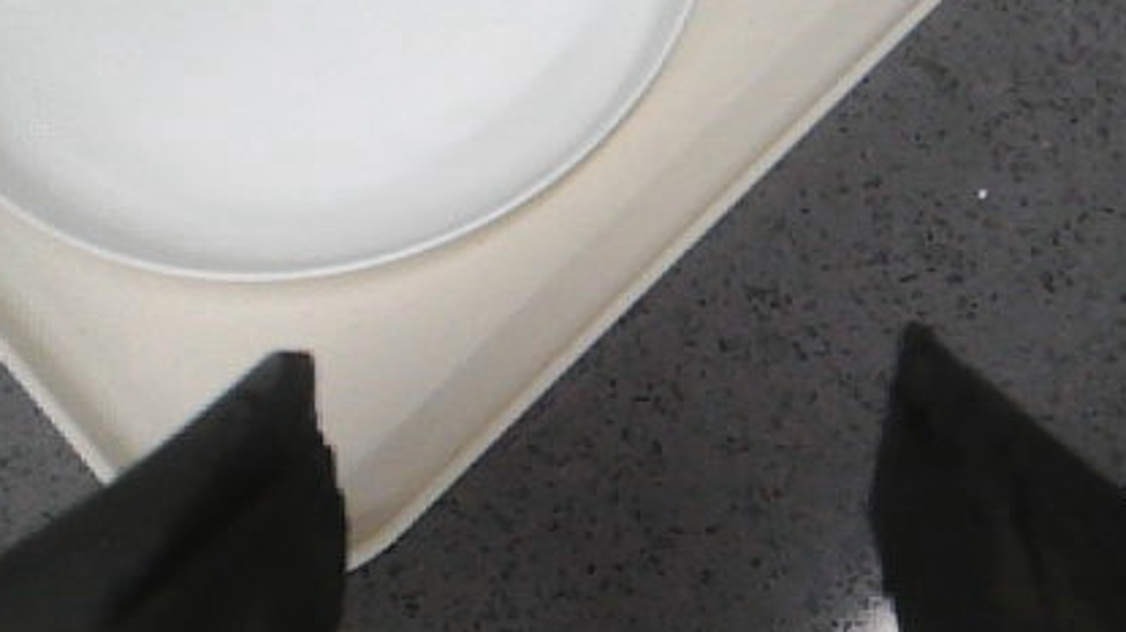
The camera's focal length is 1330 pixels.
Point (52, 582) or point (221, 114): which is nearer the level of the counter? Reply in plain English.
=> It's point (221, 114).
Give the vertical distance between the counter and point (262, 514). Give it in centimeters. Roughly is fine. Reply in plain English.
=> It's 18 centimetres up.
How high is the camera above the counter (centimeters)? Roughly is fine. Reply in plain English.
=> It's 27 centimetres up.
